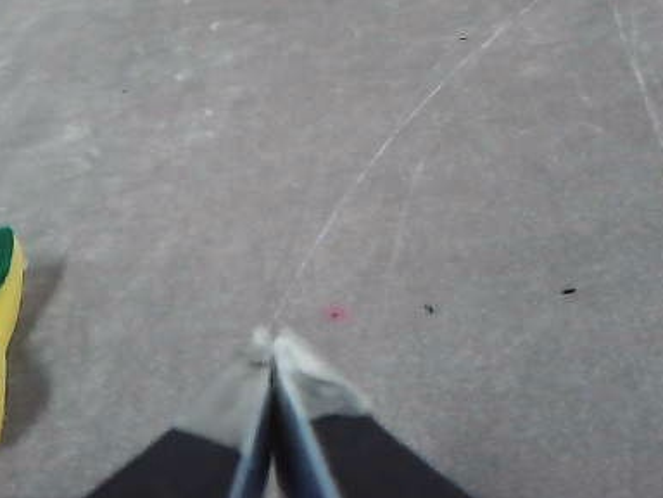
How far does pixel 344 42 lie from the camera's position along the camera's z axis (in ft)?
1.693

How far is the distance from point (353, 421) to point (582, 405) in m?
0.185

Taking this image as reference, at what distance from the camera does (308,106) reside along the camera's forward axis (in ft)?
1.486

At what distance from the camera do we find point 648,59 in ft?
1.445

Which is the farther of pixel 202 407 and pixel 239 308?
pixel 239 308

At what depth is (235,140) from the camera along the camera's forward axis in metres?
0.432

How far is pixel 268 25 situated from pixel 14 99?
18.7cm

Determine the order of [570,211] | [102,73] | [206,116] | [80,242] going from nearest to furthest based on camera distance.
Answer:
1. [570,211]
2. [80,242]
3. [206,116]
4. [102,73]

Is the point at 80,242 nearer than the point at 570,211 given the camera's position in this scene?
No

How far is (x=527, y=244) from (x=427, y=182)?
0.211 ft

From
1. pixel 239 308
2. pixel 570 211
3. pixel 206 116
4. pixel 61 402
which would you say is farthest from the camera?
pixel 206 116

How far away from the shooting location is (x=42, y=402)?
294 millimetres

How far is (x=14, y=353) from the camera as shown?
0.317 metres

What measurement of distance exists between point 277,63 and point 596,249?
0.261 metres

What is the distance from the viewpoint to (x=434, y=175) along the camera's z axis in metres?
0.379

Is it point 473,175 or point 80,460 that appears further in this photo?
point 473,175

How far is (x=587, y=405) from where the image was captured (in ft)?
0.870

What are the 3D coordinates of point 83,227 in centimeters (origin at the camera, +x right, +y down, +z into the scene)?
(-12.4, -1.1, 38.4)

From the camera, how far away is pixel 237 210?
1.238ft

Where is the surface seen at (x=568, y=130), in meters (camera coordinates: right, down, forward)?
(0.117, -0.059, 0.394)

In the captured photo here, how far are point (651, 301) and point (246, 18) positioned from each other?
384 mm

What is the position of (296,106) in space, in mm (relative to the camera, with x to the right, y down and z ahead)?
(-21, -84, 455)
